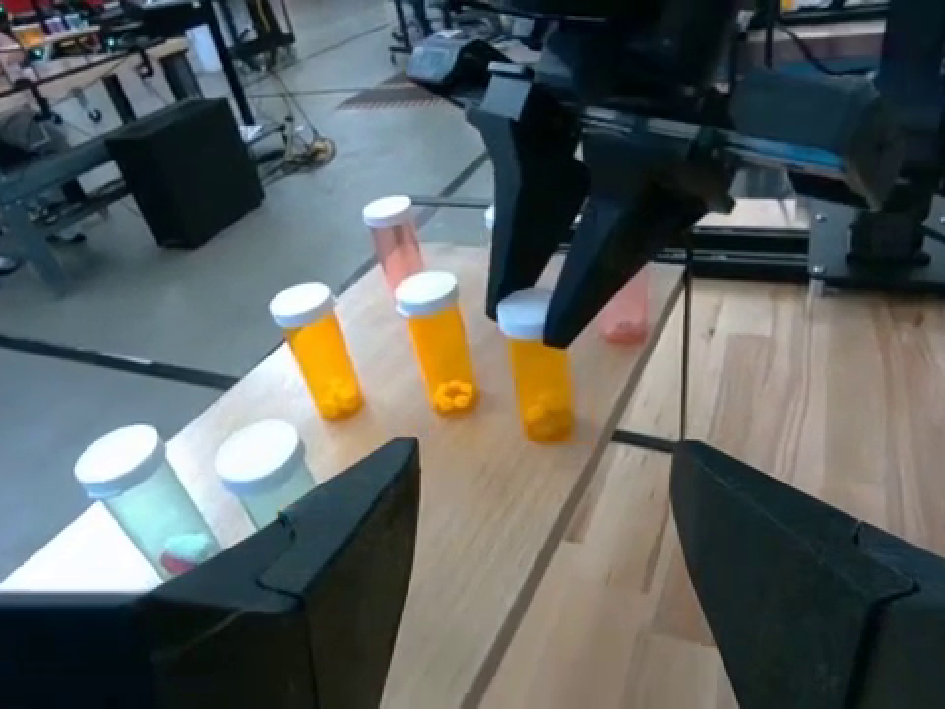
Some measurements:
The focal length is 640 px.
Prompt: How far away along the pointing direction is the white cap near x=126, y=453 from the gripper fingertips in centimeters? Number only.
Response: 8.9

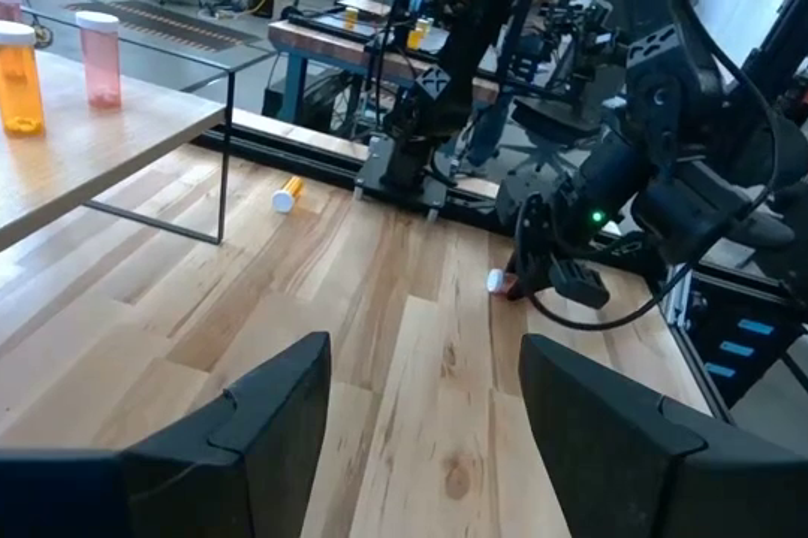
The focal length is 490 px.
Prompt: How far away along the pointing direction is the pink medicine bottle near x=96, y=23 from the gripper fingertips in centimeters? Number only.
Response: 28.1

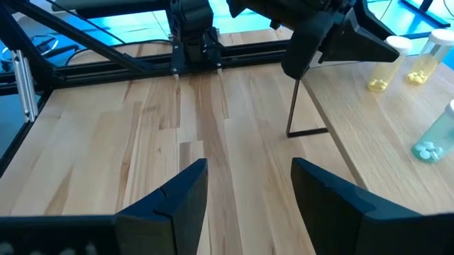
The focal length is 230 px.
Prompt: How far away along the pointing direction is the yellow medicine bottle near x=440, y=42 from the gripper fingertips in centimeters? Number only.
Response: 17.1

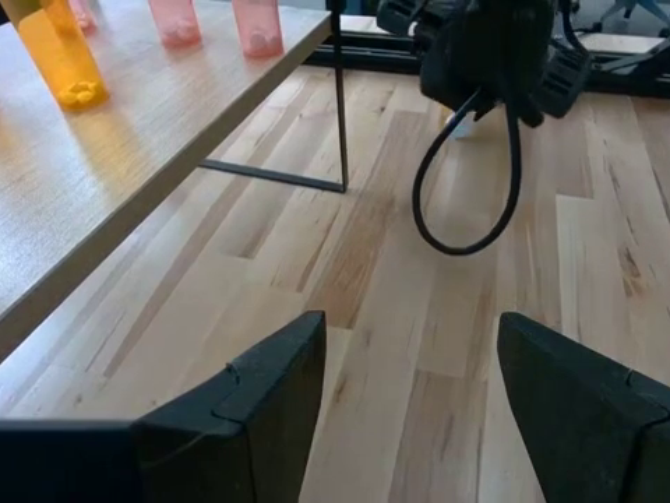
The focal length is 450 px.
Prompt: How far away along the pointing direction is the pink medicine bottle near x=254, y=23 from the gripper fingertips in centimeters? Number only.
Response: 16.7

